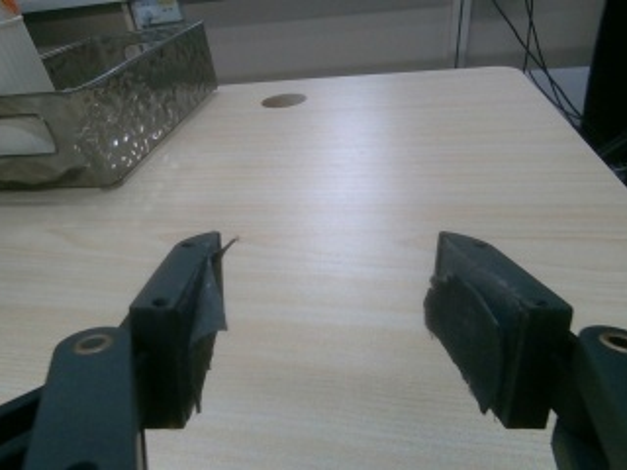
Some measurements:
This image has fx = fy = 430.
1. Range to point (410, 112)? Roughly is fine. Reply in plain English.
The camera is 16 inches from point (410, 112).
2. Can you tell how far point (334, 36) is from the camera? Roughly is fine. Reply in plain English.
The camera is 62 inches from point (334, 36).
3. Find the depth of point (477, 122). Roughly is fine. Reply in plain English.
Somewhere near 15 inches.
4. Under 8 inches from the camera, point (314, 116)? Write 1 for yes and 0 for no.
0
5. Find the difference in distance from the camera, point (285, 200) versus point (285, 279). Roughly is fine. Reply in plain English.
by 3 inches
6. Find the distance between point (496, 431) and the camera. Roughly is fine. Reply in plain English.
Its depth is about 6 inches.
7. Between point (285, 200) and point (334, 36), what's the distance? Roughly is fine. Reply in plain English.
About 58 inches apart.
